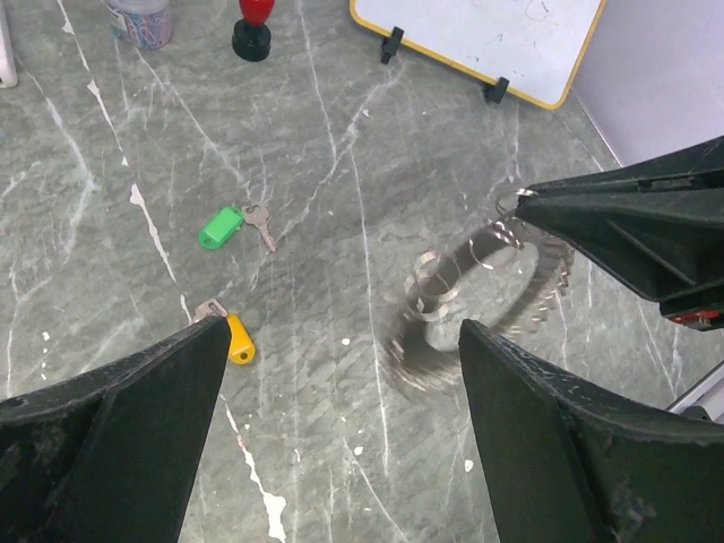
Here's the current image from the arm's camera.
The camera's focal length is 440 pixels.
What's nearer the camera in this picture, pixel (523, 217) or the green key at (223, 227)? The closer one is pixel (523, 217).
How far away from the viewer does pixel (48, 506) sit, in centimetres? It's 6.8 centimetres away.
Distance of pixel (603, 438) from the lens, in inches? 2.4 inches, roughly.
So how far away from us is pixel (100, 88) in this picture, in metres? 0.418 metres or so.
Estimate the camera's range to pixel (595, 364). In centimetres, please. The depth is 48.9 centimetres.
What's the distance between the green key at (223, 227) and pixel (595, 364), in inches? approx 16.6 inches
